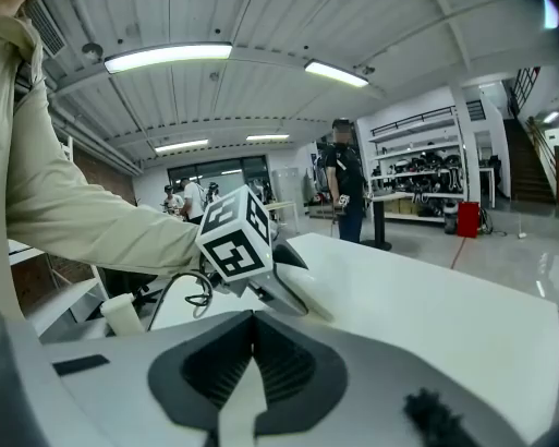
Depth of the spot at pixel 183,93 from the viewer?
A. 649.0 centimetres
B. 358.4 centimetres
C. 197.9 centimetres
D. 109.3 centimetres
C.
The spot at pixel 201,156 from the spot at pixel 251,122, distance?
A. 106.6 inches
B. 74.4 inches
B.
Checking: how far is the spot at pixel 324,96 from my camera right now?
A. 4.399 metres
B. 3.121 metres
B.
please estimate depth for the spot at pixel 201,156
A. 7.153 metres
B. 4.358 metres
B.
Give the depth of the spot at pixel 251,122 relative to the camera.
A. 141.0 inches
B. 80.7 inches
A.
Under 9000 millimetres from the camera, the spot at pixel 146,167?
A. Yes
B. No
A.
